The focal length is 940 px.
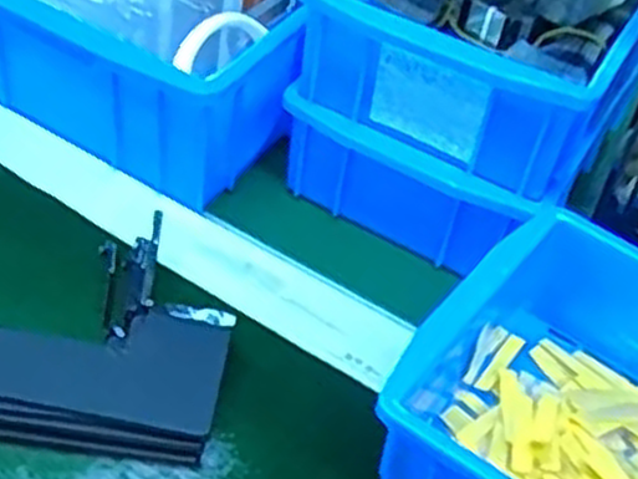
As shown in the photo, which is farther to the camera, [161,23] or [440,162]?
[161,23]

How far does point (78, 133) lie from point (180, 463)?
7.81 inches

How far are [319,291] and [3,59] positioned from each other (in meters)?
0.208

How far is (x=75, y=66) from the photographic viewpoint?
448 mm

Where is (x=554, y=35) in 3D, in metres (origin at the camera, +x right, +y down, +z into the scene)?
(0.104, -0.091, 0.431)

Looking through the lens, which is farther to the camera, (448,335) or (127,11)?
(127,11)

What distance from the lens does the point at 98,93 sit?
449mm

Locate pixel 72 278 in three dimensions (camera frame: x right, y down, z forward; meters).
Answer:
(-0.112, 0.018, 0.419)

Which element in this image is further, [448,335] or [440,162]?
[440,162]

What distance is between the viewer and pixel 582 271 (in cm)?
41.4

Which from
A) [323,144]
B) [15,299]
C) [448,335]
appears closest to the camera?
[448,335]

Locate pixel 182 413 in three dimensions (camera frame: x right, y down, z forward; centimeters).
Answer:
(-5.2, 6.6, 35.7)

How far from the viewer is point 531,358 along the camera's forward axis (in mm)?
416

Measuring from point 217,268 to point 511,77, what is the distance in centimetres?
15.6

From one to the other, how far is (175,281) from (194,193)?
0.181 feet

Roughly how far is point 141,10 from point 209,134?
0.097 m

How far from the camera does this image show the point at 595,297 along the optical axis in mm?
419

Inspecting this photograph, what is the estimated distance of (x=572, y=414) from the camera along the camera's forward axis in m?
0.389

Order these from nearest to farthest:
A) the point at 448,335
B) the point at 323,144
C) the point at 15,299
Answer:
the point at 448,335
the point at 15,299
the point at 323,144

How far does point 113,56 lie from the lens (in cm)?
42.5

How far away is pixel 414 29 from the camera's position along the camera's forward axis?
392 millimetres

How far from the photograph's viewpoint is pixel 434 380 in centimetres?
36.0

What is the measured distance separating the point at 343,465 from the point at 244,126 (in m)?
0.173
